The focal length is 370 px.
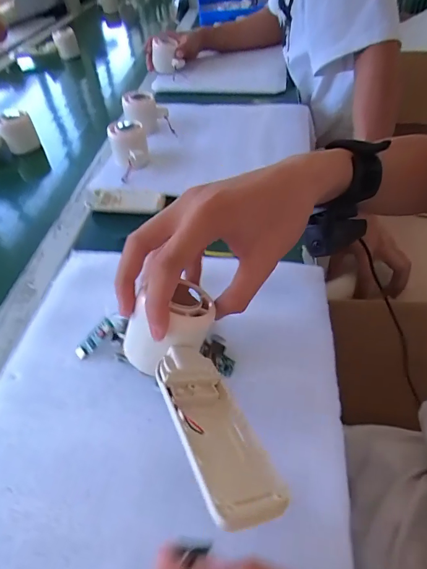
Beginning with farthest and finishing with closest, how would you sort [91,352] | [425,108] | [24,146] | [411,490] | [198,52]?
[425,108] → [198,52] → [24,146] → [411,490] → [91,352]

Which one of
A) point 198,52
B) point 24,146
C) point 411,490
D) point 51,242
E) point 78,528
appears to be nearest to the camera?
point 78,528

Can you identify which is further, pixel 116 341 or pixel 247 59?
pixel 247 59

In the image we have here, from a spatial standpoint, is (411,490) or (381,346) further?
(381,346)

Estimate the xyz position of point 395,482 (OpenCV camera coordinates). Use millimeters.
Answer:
(179, 195, 364)

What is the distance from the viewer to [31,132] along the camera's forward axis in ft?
2.112

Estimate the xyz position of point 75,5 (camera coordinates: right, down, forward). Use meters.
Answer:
(-0.522, -1.052, 1.396)

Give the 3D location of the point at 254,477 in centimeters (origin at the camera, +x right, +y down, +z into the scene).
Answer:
(2.1, 9.9, 19.1)

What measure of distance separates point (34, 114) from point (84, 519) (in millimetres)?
1377

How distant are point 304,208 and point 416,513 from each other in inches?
11.63

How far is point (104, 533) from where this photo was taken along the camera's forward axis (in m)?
0.228

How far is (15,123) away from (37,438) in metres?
0.550

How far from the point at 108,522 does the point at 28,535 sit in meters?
0.050

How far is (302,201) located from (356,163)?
0.209ft

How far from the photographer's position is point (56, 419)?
27.9 centimetres

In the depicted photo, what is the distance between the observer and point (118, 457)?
0.838ft

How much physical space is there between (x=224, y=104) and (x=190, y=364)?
634 millimetres

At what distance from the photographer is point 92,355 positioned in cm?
31.7

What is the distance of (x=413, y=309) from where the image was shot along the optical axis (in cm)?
47.9

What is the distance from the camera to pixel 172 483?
0.794 ft

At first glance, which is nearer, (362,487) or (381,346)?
(362,487)

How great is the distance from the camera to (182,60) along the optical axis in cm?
81.6

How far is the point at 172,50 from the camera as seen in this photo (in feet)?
2.688
